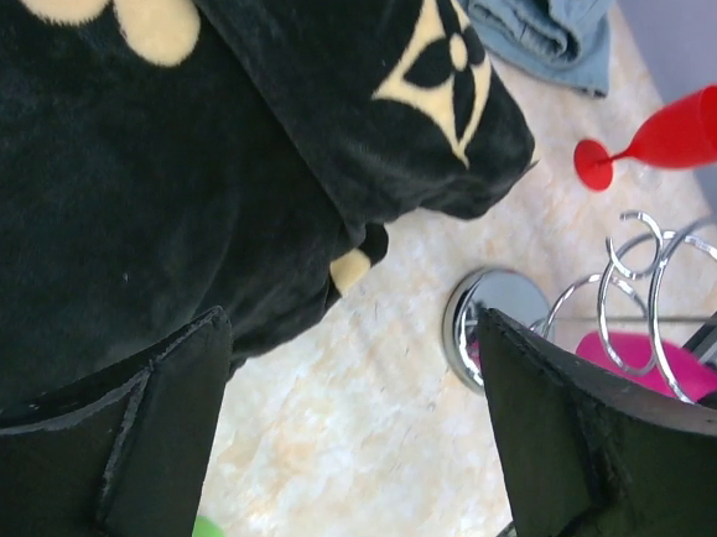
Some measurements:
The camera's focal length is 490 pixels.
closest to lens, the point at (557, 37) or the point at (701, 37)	point at (557, 37)
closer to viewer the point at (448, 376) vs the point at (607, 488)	point at (607, 488)
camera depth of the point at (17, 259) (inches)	8.1
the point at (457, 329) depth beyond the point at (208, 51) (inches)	10.9
